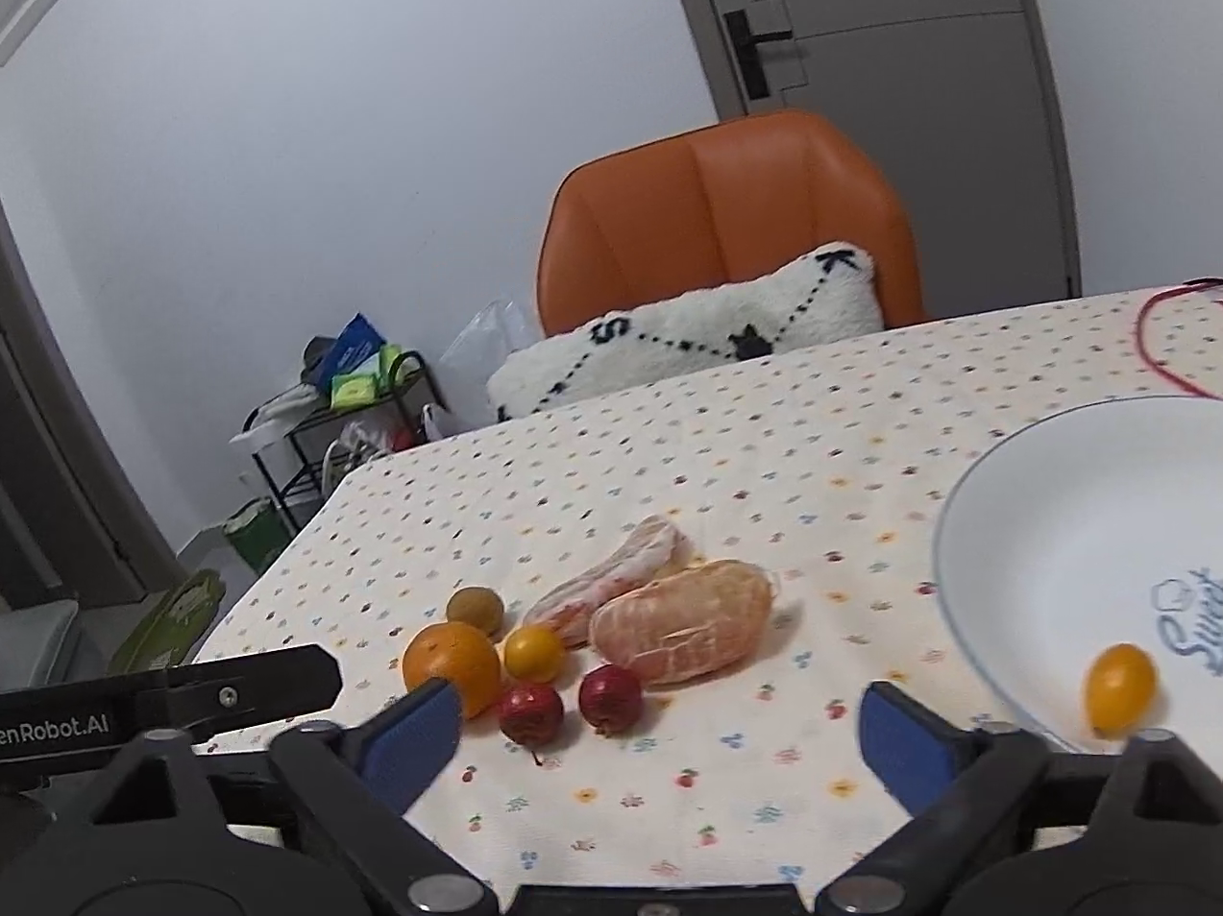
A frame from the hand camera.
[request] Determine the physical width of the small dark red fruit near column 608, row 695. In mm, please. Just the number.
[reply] 23
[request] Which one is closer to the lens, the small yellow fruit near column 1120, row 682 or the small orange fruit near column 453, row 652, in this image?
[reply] small yellow fruit
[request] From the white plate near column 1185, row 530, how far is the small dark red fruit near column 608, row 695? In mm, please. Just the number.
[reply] 240
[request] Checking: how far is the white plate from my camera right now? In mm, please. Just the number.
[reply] 234
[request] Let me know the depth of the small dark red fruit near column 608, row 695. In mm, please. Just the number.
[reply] 252
